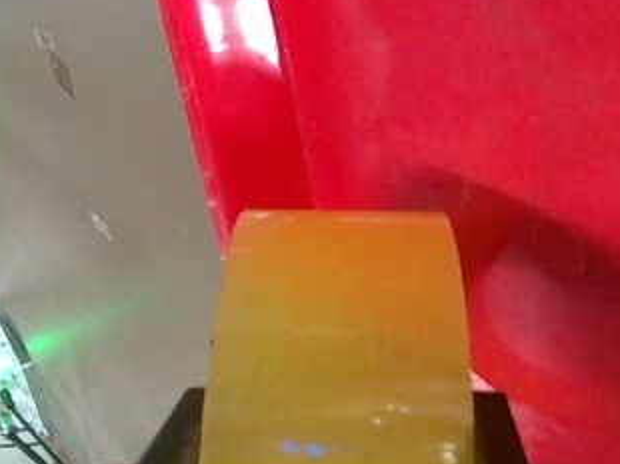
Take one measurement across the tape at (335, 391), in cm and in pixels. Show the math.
Real span ≈ 4.9 cm
Opposite edges: (203, 420), (473, 420)
Span in the image = 473 − 203 = 270 px
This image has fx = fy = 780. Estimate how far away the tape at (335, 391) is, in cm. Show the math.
Depth = focal length × real span / span in the image = 780 × 4.9 / 270 = 14.2 cm
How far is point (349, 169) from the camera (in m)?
0.25
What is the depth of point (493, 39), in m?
0.18
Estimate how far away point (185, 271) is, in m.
0.42
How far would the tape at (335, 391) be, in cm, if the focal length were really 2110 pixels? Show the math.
Depth = focal length × real span / span in the image = 2110 × 4.9 / 270 = 38.3 cm
